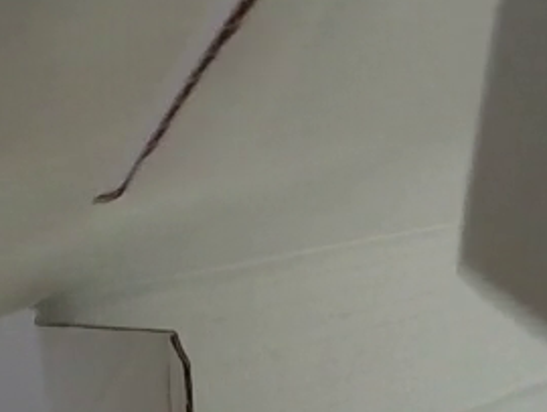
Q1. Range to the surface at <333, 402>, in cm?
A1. Approximately 20.1 cm

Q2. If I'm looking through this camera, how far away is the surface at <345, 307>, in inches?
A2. Approximately 8.2 in

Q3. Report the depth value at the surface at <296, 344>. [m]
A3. Approximately 0.203 m

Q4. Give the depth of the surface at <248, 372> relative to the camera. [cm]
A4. Approximately 19.8 cm

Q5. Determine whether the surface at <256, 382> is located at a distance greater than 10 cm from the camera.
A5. Yep

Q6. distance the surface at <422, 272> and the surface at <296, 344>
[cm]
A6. Approximately 4.0 cm

